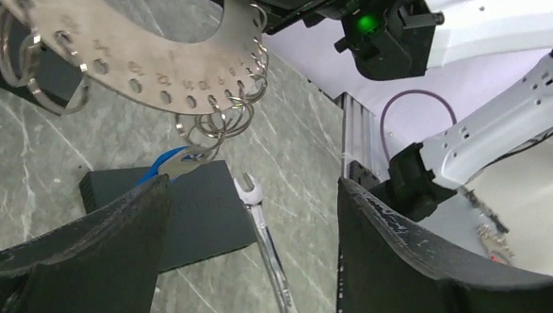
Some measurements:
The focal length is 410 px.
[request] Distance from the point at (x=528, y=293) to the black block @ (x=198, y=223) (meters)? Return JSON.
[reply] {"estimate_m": 0.377}
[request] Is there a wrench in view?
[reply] Yes, a silver wrench lies on the surface.
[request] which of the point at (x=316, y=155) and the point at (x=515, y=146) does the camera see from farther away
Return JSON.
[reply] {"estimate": "point at (x=316, y=155)"}
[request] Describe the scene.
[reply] A metal plate with numbered holes and rings hanging from it sits at the top, above a grey marbled surface. A black block and a silver open-ended wrench lie on the surface between dark gripper fingers. White and black robot arm parts are visible on the right, one with a green light.
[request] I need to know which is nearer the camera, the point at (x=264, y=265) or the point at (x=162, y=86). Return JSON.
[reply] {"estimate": "point at (x=162, y=86)"}
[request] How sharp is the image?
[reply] The image is somewhat soft, though the main objects are still easy to make out.
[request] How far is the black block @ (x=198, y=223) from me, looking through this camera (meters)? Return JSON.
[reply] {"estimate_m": 0.402}
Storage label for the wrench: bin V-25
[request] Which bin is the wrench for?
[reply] Bin V-25
